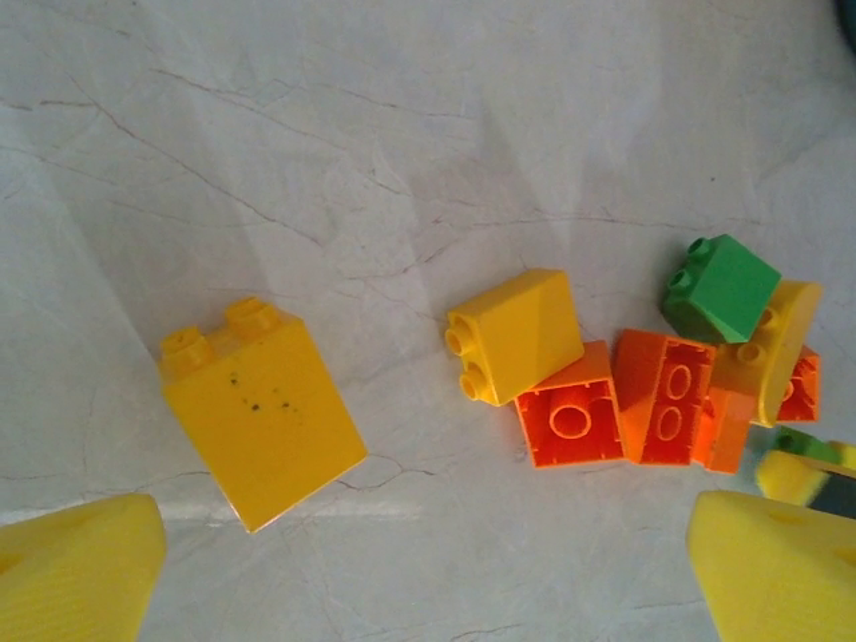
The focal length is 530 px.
If the orange lego located at column 569, row 413 were shoved sideways into the small green brick located at column 717, row 294, which side of the orange lego located at column 569, row 413 would take the hit, left or right, as the camera sees it? right
If this image were displayed mirrored, would the small green brick located at column 717, row 294 show up on the left or right half? left
To grab the orange lego located at column 569, row 413, should the gripper head left or right in the camera's view? right
